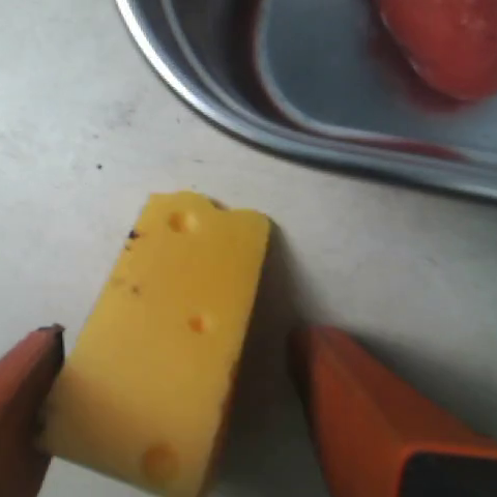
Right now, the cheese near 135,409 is 28 millimetres from the gripper tips.
